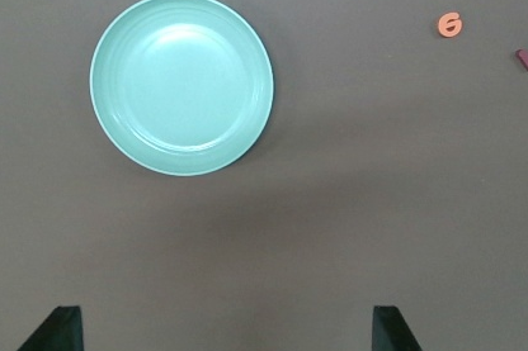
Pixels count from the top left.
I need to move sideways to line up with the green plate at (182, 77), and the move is 7.7 cm to the left.
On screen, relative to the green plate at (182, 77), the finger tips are lower.
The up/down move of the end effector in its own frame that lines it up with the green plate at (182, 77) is 8.7 cm up.
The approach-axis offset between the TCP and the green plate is 38.9 cm.
